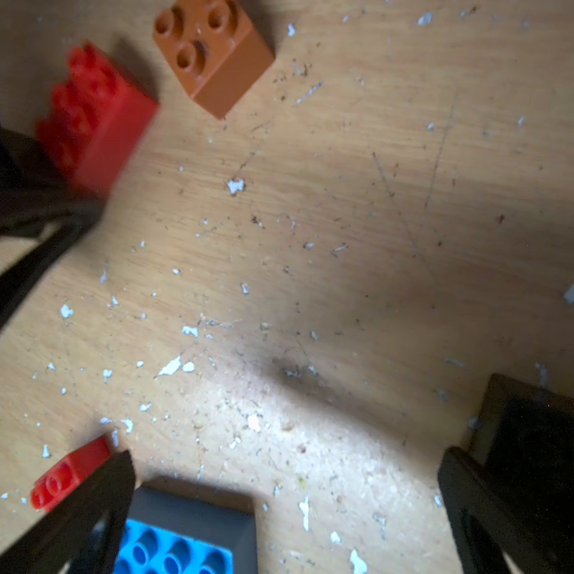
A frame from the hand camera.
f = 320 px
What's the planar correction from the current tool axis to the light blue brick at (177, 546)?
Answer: You'd move 4.0 cm to the left and 5.4 cm down.
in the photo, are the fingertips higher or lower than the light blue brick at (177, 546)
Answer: The fingertips are higher in the photo.
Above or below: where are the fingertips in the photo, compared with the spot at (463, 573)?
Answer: The fingertips appear above the spot at (463, 573) in the photo.
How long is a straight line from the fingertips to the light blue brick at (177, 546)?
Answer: I estimate 6.7 cm.
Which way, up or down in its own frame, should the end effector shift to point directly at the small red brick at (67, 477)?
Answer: In the gripper's own frame, pointing straight at the small red brick at (67, 477) requires the gripper to move down.
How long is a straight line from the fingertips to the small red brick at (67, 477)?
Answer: I estimate 11.6 cm.
